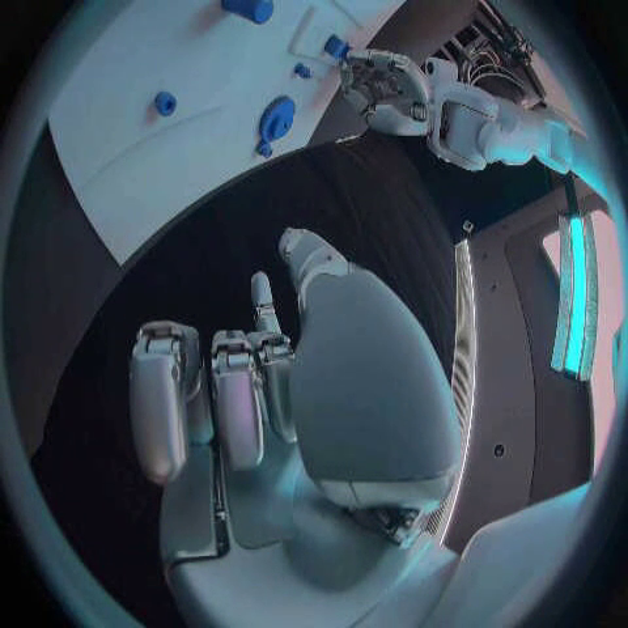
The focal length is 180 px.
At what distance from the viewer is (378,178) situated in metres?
1.06

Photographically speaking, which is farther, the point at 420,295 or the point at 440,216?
the point at 440,216

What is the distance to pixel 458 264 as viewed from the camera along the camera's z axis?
1614 millimetres

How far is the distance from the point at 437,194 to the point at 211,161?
8.250 feet

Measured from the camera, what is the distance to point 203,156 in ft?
0.49

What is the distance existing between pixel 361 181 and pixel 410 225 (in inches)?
20.13

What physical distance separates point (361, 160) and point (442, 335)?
1213 mm

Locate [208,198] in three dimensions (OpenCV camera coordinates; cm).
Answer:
(-15.1, -13.8, 21.5)

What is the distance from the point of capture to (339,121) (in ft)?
1.10

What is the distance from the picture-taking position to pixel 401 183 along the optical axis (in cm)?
124.7

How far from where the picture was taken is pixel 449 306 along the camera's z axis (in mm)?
1298

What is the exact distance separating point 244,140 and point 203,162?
6.2cm

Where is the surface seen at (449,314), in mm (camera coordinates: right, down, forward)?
(1249, 8, 1273)

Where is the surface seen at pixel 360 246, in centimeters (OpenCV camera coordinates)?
(25.0, -26.4, 81.9)

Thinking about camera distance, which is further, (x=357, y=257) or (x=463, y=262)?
(x=463, y=262)

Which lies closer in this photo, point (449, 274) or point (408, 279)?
point (408, 279)

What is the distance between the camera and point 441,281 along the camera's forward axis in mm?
1283

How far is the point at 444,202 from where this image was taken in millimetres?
1676

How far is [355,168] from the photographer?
3.084ft

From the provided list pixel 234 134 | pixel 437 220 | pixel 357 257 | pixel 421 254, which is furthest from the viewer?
pixel 437 220

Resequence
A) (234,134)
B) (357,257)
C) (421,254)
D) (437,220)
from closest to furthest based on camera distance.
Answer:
(234,134), (357,257), (421,254), (437,220)

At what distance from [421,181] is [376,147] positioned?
0.88 m

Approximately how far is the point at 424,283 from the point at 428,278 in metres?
0.10
